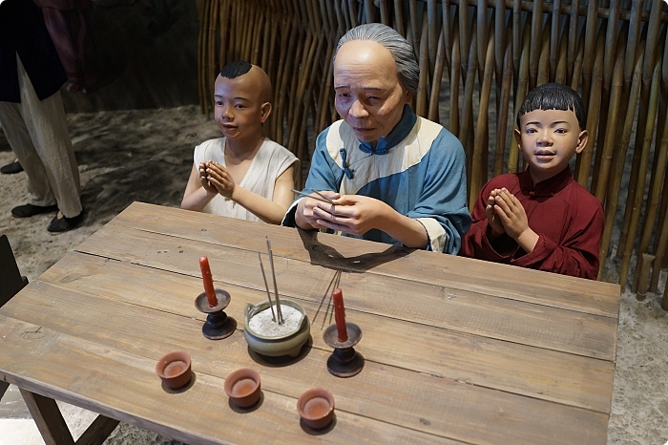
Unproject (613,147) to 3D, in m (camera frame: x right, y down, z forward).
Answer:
(1.20, -0.32, 2.55)

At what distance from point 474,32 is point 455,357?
5.20ft

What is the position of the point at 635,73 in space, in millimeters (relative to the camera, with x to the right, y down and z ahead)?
(1193, -592, 2346)

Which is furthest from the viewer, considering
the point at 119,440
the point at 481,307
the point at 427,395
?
the point at 119,440

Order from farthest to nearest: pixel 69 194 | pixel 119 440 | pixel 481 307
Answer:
pixel 69 194 > pixel 119 440 > pixel 481 307

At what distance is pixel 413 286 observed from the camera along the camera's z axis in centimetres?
165

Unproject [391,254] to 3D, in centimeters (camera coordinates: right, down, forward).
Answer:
(17, 10, 179)

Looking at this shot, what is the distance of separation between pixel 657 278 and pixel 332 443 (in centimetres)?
223

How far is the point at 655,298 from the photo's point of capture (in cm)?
284

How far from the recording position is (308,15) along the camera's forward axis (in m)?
3.04

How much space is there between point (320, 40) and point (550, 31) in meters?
1.17

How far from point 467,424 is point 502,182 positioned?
3.40ft

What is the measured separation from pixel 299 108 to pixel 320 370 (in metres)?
2.23

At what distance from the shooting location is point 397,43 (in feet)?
5.65

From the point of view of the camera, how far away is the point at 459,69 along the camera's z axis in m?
2.58

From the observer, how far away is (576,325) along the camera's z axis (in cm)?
147

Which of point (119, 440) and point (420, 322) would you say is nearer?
point (420, 322)

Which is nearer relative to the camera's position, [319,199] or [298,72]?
[319,199]

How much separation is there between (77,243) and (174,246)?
1.94 meters

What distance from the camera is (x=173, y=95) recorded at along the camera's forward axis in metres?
5.24

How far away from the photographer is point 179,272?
5.81 feet

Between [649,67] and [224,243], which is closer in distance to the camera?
[224,243]

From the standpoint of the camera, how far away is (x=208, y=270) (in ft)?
4.77
